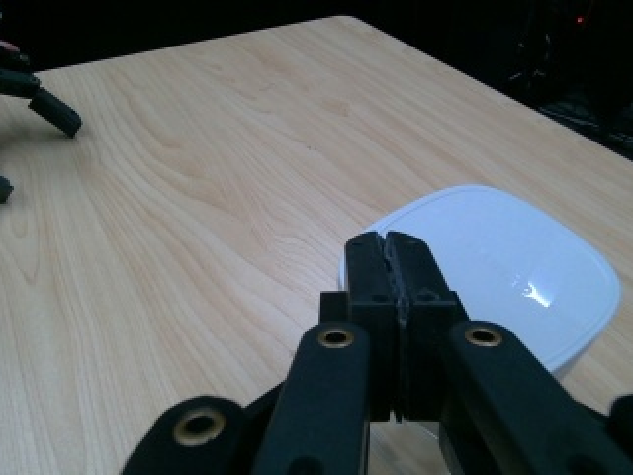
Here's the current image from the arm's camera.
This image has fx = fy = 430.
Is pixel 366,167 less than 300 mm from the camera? nope
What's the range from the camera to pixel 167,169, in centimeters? About 36.7 cm.
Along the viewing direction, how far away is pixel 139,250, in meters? Roughly 0.302 m from the viewpoint.
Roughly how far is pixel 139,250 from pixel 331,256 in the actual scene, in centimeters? Looks like 13.1 cm.
